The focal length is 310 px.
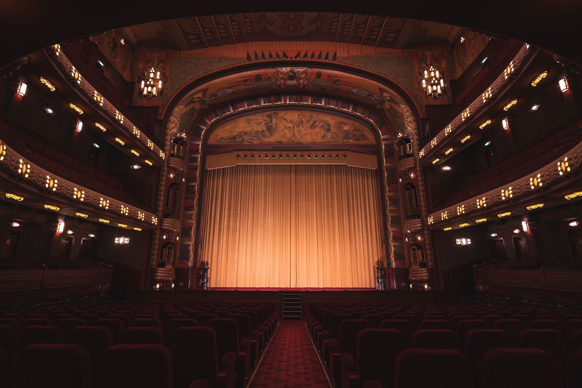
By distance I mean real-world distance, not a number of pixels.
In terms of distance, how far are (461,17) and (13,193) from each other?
33.5 ft

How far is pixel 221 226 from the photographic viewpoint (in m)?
19.2

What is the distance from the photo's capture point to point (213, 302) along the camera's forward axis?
11.4 m

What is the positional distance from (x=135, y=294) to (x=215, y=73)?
441 inches

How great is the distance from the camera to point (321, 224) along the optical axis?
63.4 feet

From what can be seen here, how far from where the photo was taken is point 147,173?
1551cm

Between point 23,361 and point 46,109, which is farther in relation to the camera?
point 46,109

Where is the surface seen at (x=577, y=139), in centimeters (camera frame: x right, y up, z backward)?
(616, 117, -666)

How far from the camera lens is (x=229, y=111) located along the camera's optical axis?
18078mm

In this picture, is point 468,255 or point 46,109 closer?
point 46,109

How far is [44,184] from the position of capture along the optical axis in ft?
26.8

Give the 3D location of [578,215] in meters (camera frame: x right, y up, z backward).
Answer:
(9.65, -0.72, -10.38)

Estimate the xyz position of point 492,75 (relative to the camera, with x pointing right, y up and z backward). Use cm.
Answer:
(729, 427, -1119)

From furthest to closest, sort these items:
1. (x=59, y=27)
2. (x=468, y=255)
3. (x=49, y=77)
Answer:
(x=468, y=255), (x=49, y=77), (x=59, y=27)

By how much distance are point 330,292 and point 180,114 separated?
37.8 ft

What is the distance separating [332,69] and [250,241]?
10.9 meters

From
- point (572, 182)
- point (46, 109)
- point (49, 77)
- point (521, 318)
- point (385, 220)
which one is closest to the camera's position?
point (521, 318)

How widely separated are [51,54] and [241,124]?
34.8 feet

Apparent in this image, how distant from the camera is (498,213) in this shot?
34.1 feet

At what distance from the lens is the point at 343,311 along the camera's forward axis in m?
5.73

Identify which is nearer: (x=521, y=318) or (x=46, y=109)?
(x=521, y=318)

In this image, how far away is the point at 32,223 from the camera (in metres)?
11.9

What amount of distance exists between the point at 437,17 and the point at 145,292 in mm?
14036
